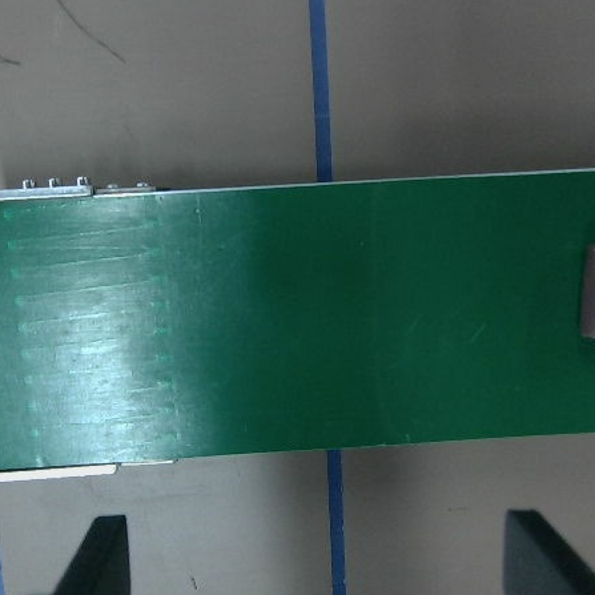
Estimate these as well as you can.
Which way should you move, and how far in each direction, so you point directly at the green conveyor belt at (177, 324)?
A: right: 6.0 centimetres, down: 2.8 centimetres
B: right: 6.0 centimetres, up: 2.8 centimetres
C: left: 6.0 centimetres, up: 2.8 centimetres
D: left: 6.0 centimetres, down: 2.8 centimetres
C: left: 6.0 centimetres, up: 2.8 centimetres
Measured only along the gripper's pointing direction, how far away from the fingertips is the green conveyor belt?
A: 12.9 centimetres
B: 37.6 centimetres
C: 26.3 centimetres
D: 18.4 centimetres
D: 18.4 centimetres
